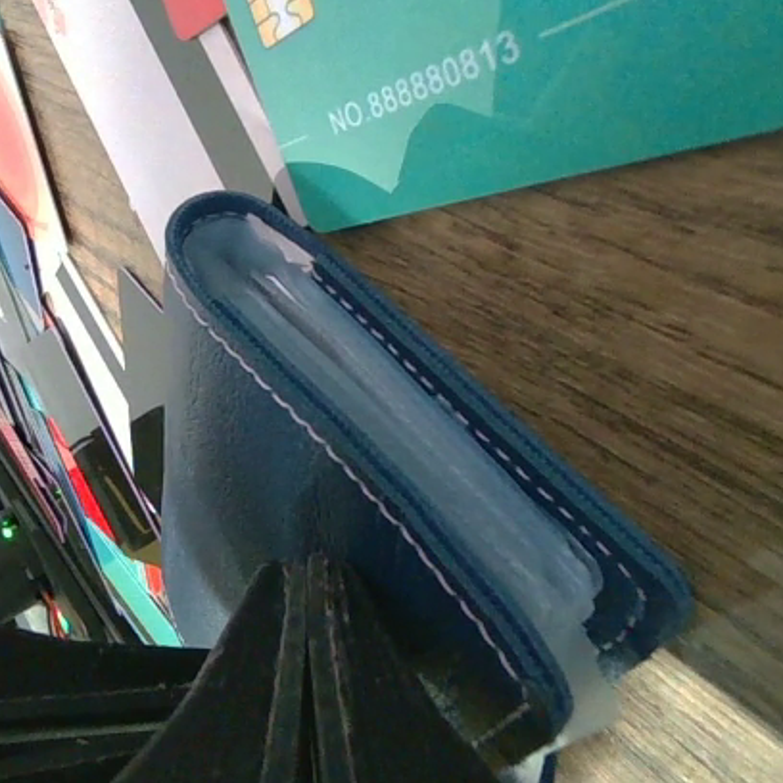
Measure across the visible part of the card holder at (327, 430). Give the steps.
Real size ~ 6.6 cm
Opposite edges: (172, 365), (575, 734)
Size in the image = sqrt((575 - 172)**2 + (734 - 365)**2) = 546 px
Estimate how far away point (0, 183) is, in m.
0.216
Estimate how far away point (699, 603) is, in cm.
7.2
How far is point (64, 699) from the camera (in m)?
0.097
